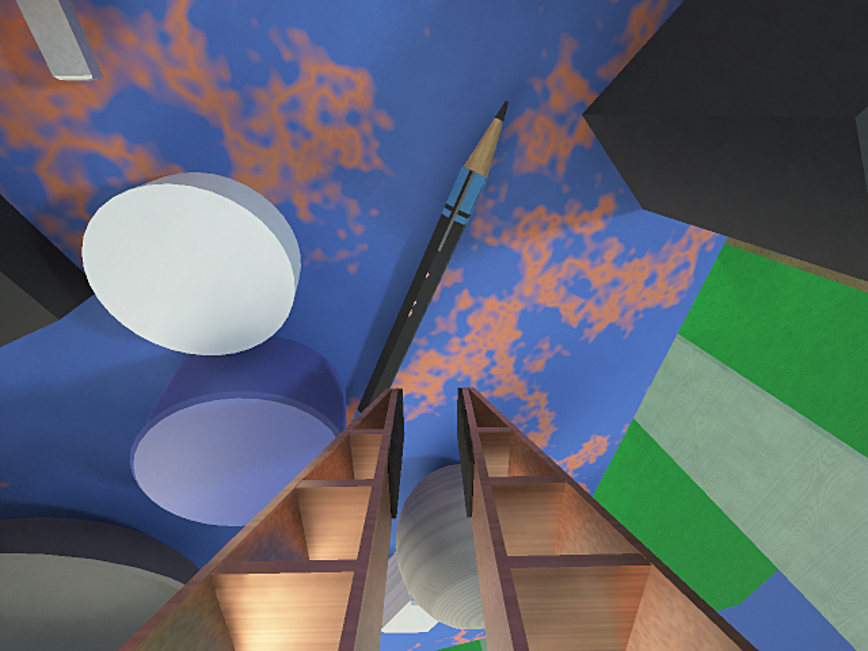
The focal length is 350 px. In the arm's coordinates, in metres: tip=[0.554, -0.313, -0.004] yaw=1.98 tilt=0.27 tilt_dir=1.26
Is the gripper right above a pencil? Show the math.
Pencil: pixel (434, 261)
Spot straight below the gripper: (408, 340)
Offset right in the image ≈ 0.008 m
Offset up in the image ≈ 0.031 m
Image right, in the arm's axes = (cos(yaw), sin(yaw)) = (cos(1.98), sin(1.98)) = (-0.398, 0.917)
Image up, in the arm's axes = (-sin(yaw), cos(yaw)) = (-0.917, -0.398)
Move = offset right × image right + offset up × image up = 0.008 × (-0.398, 0.917) + 0.031 × (-0.917, -0.398) = (-0.032, -0.005) m
New position = tip + move = (0.554, -0.313) + (-0.032, -0.005) = (0.522, -0.318) m
Length of the move = √((-0.032)² + (-0.005)²) = 0.032 m
Lined up (within 0.02 m)? 0.032 ≥ 0.02, so no
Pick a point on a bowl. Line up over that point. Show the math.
Bowl: pixel (82, 592)
Spot straight below the gripper: (408, 340)
Offset right in the image ≈ -0.141 m
Offset up in the image ≈ -0.100 m
Image right, in the arm's axes = (cos(yaw), sin(yaw)) = (cos(1.98), sin(1.98)) = (-0.398, 0.917)
Image up, in the arm's axes = (-sin(yaw), cos(yaw)) = (-0.917, -0.398)
Move = offset right × image right + offset up × image up = -0.141 × (-0.398, 0.917) + (-0.100) × (-0.917, -0.398) = (0.148, -0.089) m
New position = tip + move = (0.554, -0.313) + (0.148, -0.089) = (0.702, -0.402) m
Length of the move = √(0.148² + (-0.089)²) = 0.173 m
Lined up to begin with (within 0.02 m)? 0.173 ≥ 0.02, so no
